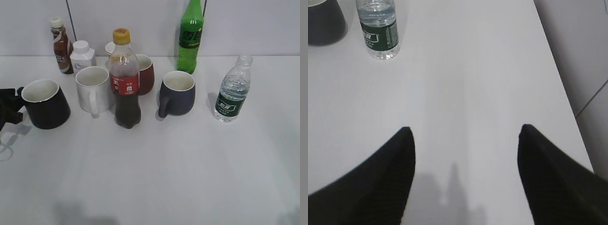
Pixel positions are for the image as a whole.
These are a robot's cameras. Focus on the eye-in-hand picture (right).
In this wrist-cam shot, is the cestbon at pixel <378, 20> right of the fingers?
No.
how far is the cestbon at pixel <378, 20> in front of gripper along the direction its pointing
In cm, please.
The cestbon at pixel <378, 20> is 29.0 centimetres ahead.
